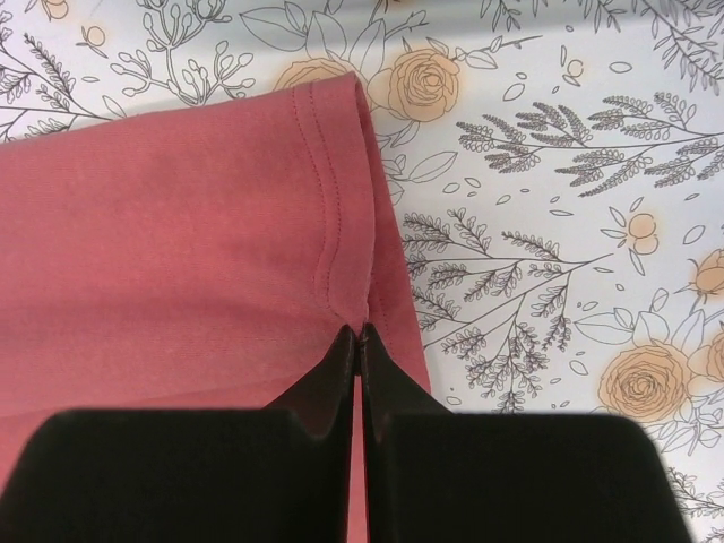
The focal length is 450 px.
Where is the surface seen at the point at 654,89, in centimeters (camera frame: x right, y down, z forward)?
(11.0, -7.1, 16.6)

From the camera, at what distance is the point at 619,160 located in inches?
6.80

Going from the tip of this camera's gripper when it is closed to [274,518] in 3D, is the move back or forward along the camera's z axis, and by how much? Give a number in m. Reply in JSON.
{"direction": "back", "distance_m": 0.114}

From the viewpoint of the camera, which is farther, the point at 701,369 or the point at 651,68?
the point at 701,369

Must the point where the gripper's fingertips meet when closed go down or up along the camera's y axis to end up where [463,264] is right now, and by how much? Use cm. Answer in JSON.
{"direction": "up", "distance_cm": 2.4}

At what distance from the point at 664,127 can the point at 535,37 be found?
0.061 m

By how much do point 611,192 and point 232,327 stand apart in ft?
0.527

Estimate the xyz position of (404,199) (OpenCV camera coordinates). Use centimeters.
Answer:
(1.7, -3.1, 18.0)

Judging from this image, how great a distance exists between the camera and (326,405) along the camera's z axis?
0.265 ft

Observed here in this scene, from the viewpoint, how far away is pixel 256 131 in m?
0.162

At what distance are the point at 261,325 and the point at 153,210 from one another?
2.45 inches

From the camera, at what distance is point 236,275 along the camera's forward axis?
6.87 inches

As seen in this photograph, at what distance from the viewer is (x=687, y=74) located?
0.164 m

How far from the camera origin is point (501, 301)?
0.189 meters

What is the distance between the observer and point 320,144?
6.34 inches

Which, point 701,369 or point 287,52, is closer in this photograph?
point 287,52

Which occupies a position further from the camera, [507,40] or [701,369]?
[701,369]

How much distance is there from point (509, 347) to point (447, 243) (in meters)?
0.055

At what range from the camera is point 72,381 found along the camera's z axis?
0.186 meters

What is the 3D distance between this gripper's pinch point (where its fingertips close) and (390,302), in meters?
0.029

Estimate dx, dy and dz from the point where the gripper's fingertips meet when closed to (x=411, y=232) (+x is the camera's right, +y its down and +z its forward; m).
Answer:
(0.021, -0.037, 0.034)

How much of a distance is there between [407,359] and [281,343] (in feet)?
0.170

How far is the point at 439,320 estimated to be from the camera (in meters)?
0.192

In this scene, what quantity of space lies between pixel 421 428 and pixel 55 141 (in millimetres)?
197

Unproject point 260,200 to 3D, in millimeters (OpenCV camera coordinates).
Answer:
(-39, -29, 171)
